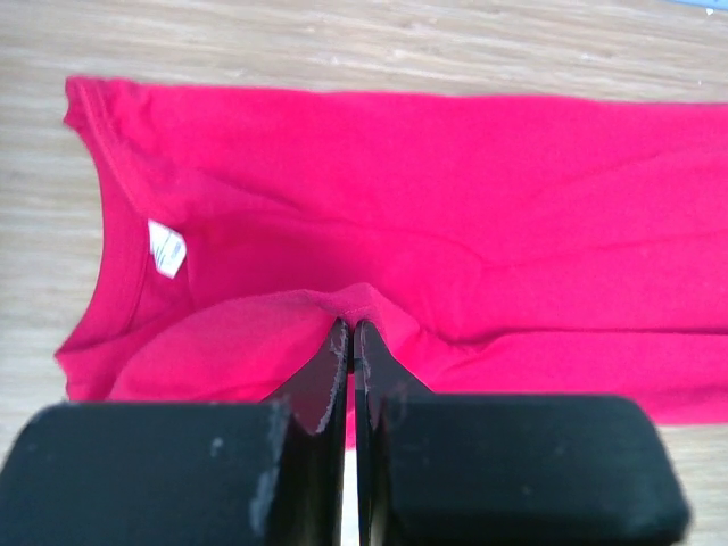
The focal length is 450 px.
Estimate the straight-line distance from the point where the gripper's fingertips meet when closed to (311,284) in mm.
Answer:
152

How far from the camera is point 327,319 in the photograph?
0.651 ft

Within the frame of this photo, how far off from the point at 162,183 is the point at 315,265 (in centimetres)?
11.0

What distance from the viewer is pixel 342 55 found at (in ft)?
1.02

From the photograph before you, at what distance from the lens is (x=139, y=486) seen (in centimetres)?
3.0

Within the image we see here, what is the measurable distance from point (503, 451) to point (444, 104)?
0.32m

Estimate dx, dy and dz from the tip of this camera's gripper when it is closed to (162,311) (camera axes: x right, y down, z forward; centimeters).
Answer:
(-12.5, 0.4, 13.2)

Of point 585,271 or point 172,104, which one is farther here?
point 585,271

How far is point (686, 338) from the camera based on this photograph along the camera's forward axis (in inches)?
13.56

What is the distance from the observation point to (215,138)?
0.29 metres

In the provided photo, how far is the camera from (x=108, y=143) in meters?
0.28

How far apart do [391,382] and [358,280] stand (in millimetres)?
211

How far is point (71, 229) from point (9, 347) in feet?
0.26

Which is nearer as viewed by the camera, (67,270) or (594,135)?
(67,270)

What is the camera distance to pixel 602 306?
0.33m

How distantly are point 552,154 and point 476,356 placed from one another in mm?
161

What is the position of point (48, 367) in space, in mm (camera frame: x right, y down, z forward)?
(-194, 57, 270)

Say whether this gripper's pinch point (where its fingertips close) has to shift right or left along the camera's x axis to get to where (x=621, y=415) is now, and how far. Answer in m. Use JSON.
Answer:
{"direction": "right", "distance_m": 0.023}

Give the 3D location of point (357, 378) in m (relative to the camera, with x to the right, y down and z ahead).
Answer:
(-0.002, 0.022, 0.097)

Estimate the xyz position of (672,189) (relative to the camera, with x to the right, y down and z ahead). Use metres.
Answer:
(0.243, -0.068, 0.349)

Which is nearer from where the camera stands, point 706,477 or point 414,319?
point 414,319

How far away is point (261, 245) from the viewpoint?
0.29m

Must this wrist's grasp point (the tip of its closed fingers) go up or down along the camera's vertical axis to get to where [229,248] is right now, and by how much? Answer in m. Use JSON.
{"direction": "up", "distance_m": 0.036}

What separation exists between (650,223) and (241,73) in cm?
32.2

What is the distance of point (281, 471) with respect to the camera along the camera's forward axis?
3.4cm
